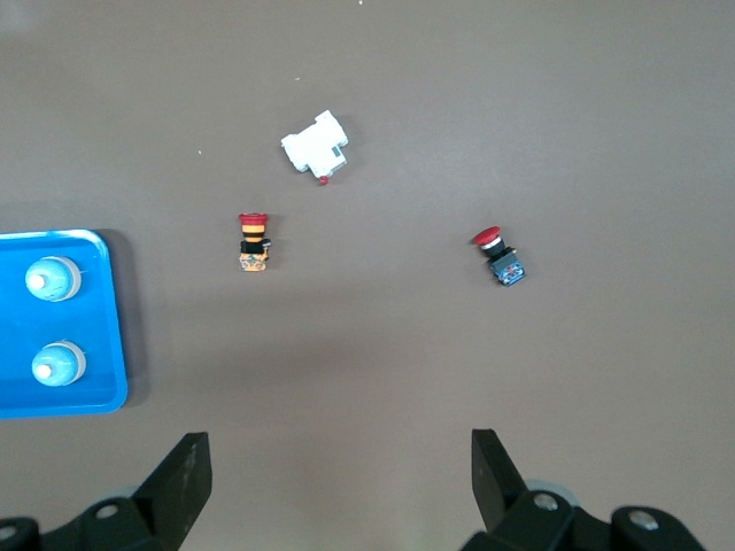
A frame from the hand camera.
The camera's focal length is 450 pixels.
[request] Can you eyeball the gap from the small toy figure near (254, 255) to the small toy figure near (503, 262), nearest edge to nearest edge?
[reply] 27.5 cm
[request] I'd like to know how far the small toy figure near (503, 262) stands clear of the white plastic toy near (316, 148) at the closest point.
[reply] 19.6 cm
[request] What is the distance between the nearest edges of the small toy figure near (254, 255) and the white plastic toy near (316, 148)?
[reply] 7.5 cm
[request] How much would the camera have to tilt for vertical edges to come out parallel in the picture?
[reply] 83 degrees
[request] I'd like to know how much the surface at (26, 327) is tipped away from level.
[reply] 1 degree
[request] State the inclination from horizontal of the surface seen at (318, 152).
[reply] 3 degrees
